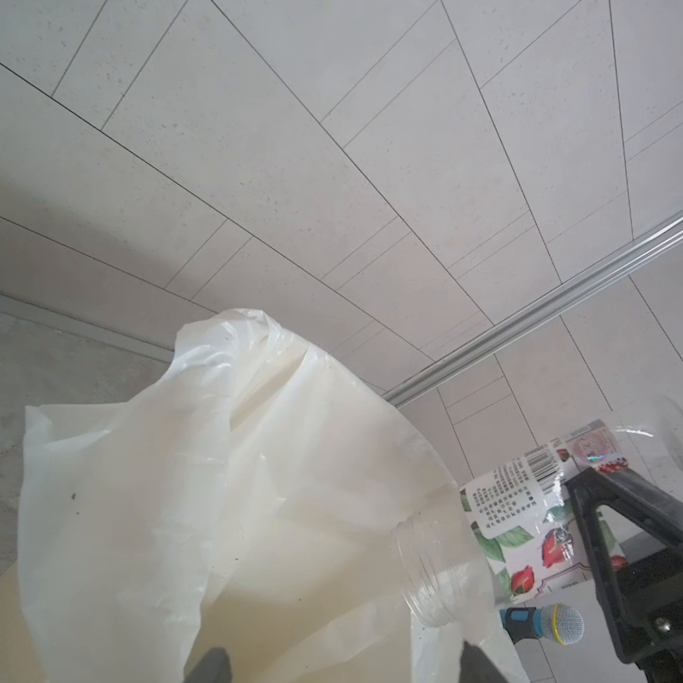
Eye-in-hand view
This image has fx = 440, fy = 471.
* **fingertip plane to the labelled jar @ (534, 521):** 13.9 centimeters
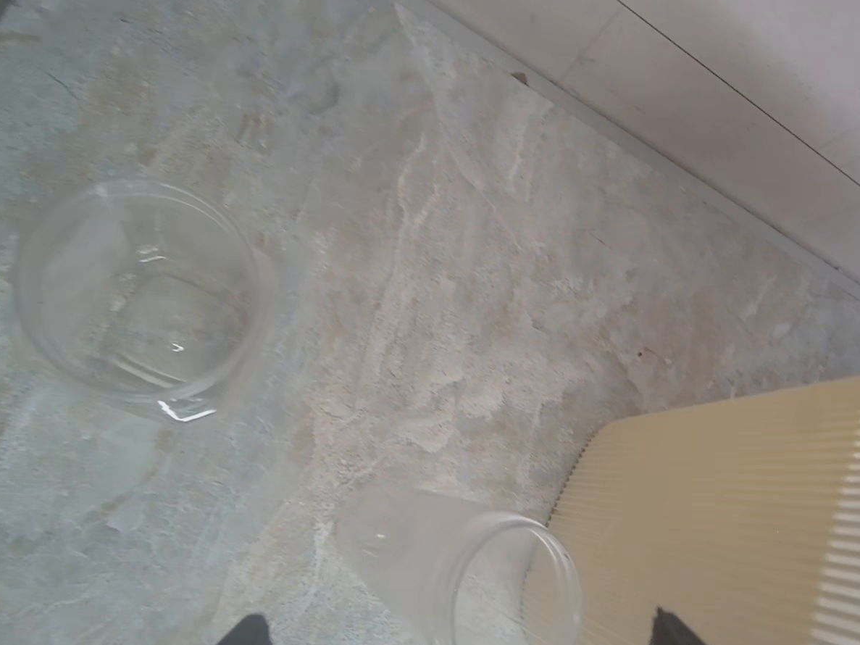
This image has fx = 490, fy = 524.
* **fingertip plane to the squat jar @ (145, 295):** 19.8 centimeters
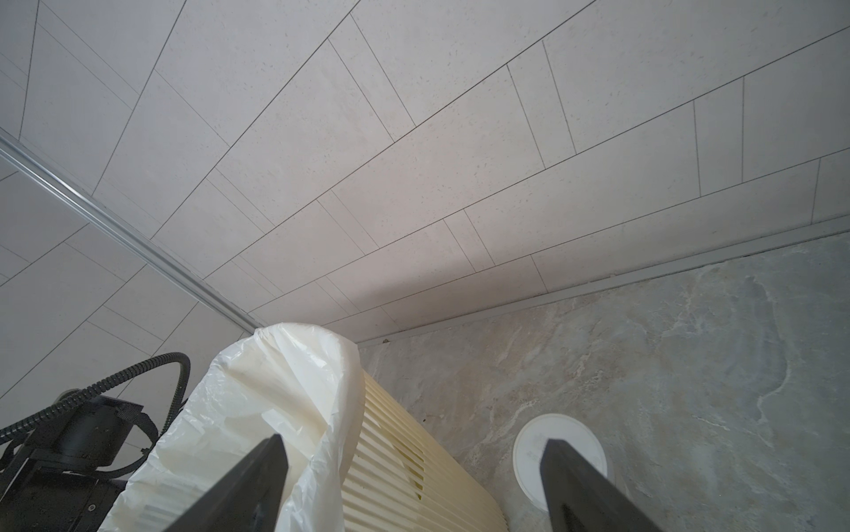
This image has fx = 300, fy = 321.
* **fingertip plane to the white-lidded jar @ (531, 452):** 8.6 centimeters
